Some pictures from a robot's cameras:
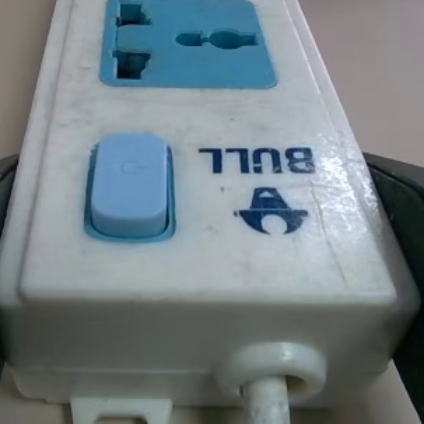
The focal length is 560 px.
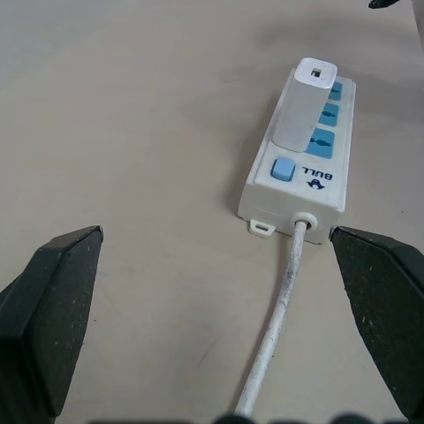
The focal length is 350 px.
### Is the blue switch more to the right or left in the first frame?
left

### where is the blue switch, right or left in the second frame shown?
right

